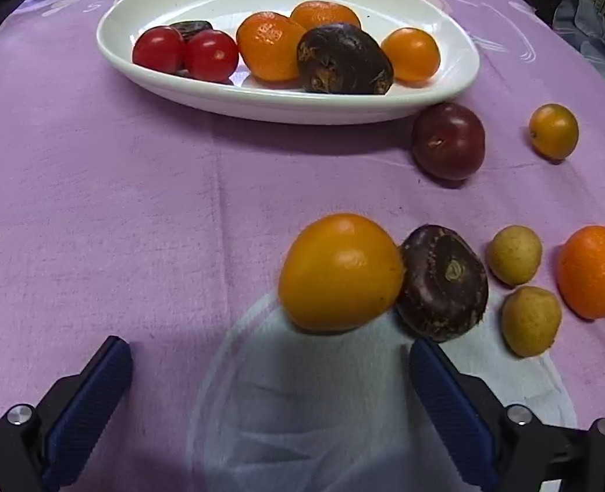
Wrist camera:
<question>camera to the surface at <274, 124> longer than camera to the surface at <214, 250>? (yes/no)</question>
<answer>Yes.</answer>
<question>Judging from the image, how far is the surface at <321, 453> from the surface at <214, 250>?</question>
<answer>The distance separating the surface at <321, 453> and the surface at <214, 250> is roughly 3.3 inches.</answer>
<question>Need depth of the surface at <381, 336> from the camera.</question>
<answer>The surface at <381, 336> appears at a camera distance of 4.9 inches.</answer>
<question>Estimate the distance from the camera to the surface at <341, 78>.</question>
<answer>The distance from the camera to the surface at <341, 78> is 5.7 inches.</answer>
